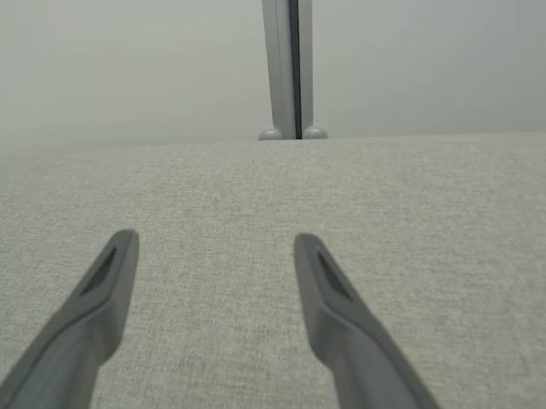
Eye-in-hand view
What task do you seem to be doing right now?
No clear task; gripper open and empty
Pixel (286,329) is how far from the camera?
about 17.7 cm
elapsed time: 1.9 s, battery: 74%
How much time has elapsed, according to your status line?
The elapsed time is 1.9 s.
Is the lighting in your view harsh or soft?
The lighting is soft and even, with no harsh shadows.
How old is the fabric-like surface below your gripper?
I can't tell its age from the photo.
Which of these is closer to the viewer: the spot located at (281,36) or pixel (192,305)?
pixel (192,305)
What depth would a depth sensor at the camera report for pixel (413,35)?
about 55.5 cm
